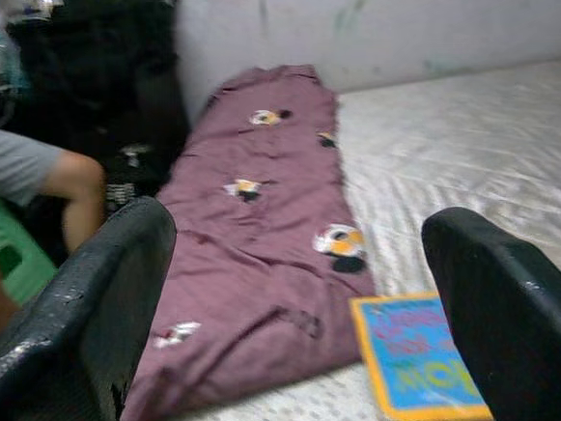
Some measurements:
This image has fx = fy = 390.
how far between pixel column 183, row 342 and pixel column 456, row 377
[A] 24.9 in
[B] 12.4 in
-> [B]
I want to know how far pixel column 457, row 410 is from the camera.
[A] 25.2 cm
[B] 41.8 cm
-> [B]
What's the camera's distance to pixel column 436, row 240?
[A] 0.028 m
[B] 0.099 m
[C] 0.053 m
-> [B]
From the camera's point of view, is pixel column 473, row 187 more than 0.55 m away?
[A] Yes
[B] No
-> [A]
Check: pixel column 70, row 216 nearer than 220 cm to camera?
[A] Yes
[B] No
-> [A]
